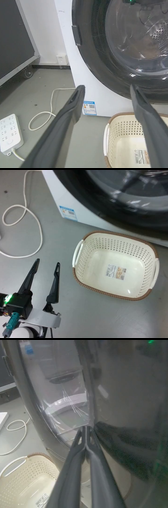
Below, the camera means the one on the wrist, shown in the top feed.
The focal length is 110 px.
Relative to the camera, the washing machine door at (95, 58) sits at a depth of 40.0 centimeters.
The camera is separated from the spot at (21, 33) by 102.6 centimeters.
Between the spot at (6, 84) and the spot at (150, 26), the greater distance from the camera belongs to the spot at (6, 84).
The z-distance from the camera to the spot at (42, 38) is 111.5 centimeters.
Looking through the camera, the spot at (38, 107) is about 85.9 centimeters away.
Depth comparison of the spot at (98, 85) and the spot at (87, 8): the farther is the spot at (98, 85).
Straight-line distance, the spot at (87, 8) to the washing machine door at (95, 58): 15.1 centimeters.
